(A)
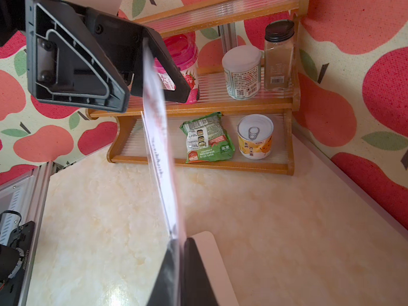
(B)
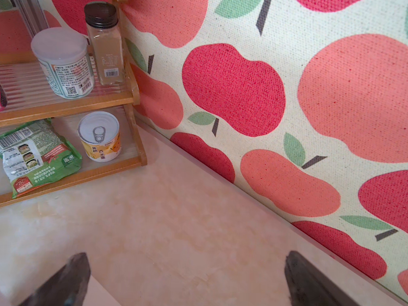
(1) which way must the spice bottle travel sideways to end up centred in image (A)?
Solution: left
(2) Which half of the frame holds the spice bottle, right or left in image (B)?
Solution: left
